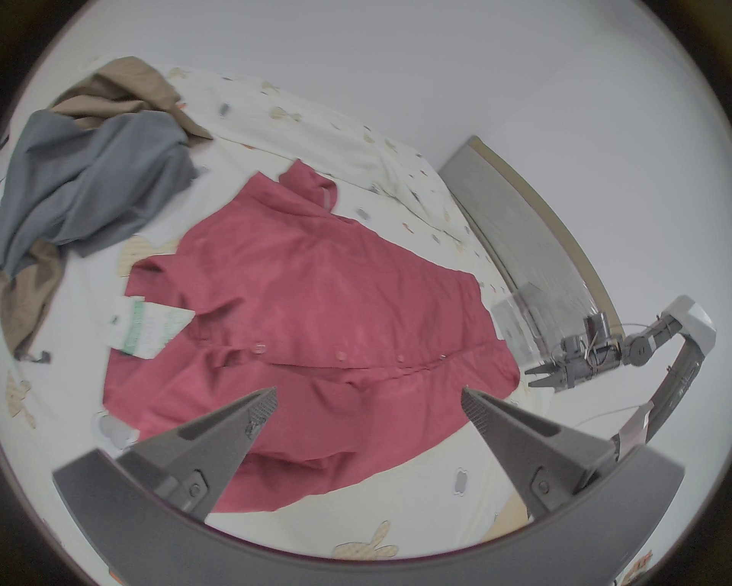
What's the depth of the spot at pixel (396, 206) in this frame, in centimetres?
56.1cm
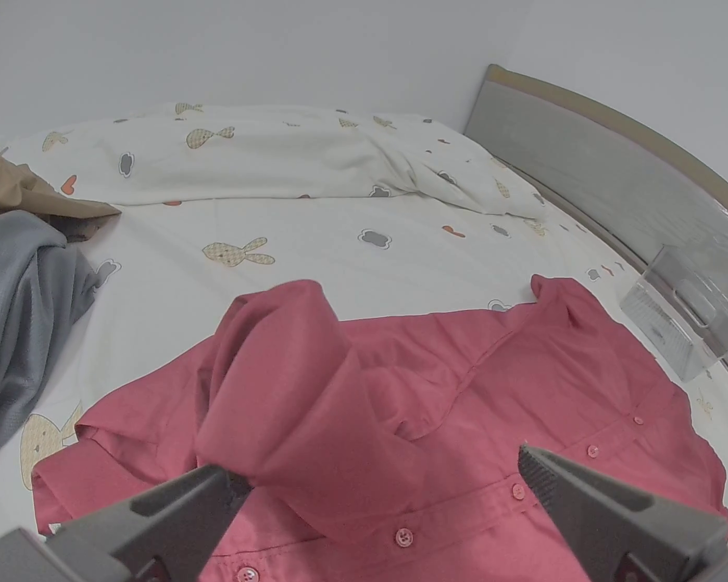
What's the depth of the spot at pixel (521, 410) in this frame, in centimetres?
19.7cm
